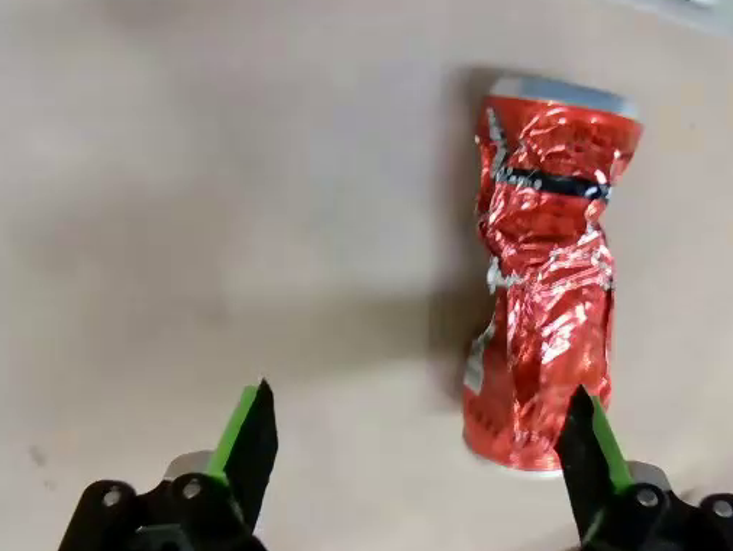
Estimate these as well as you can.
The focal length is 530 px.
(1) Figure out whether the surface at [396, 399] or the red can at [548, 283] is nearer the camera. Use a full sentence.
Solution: Of the red can at [548, 283] and the surface at [396, 399], the shallower in depth is the red can at [548, 283].
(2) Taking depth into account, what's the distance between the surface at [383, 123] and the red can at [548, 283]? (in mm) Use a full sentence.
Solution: Measured in 3D, the distance from the surface at [383, 123] to the red can at [548, 283] is 72 mm.
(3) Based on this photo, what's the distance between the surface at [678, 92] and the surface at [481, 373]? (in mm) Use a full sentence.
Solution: A straight line from the surface at [678, 92] to the surface at [481, 373] would be 150 mm long.
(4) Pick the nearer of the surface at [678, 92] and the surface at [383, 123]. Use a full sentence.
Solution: For the surface at [678, 92] versus the surface at [383, 123], closer to the camera is the surface at [383, 123].
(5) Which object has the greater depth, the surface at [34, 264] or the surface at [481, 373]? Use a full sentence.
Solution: Between the surface at [34, 264] and the surface at [481, 373], the greater distance from the camera belongs to the surface at [481, 373].
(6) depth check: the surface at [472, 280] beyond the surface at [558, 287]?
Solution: yes
